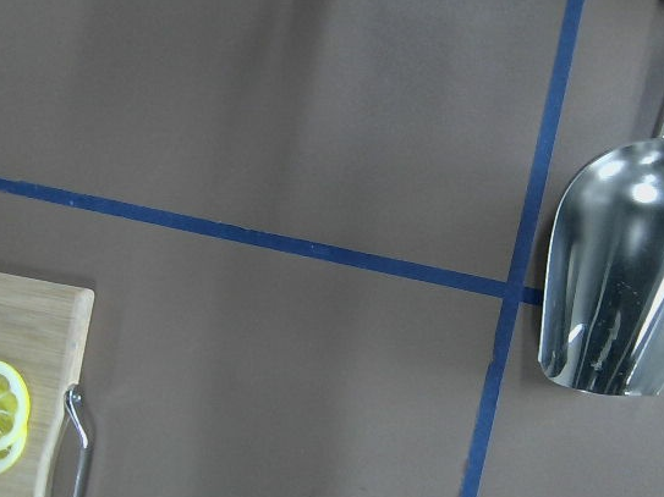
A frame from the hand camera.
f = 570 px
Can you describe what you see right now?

I see a grey surface marked with crossing blue lines, with a shiny metal scoop on the right and a wooden board holding yellow slices, with a metal utensil beside it, at the lower left.

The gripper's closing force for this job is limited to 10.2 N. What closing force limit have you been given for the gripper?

10.2 N

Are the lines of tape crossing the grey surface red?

No, the lines on the grey surface are blue.

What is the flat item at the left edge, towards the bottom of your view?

It is a light wooden board.

Estimate the distance from the camera to the surface at <497, 337>. (in centimeters) Tell me briefly.

34.9 centimeters from the camera.

